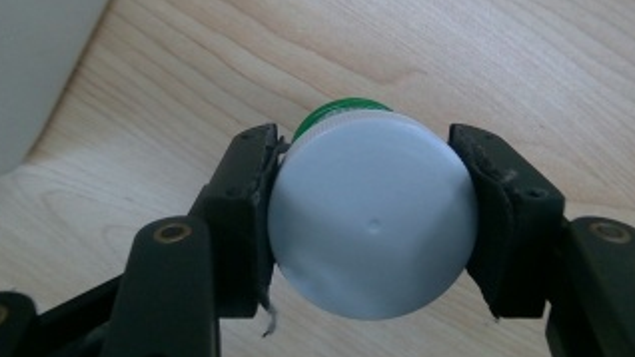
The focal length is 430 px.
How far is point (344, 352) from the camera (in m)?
0.192
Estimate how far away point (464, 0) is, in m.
0.165
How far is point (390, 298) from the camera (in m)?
0.086
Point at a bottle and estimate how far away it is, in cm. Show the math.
Position in the image: (370, 216)
Opposite edges: (341, 314), (407, 117)
Size in the image = sqrt((407 - 341)**2 + (314 - 117)**2) = 208 px
True size ~ 4.2 cm
Distance from the camera = focal length * true size / size in the image = 430 * 4.2 / 208 = 8.7 cm
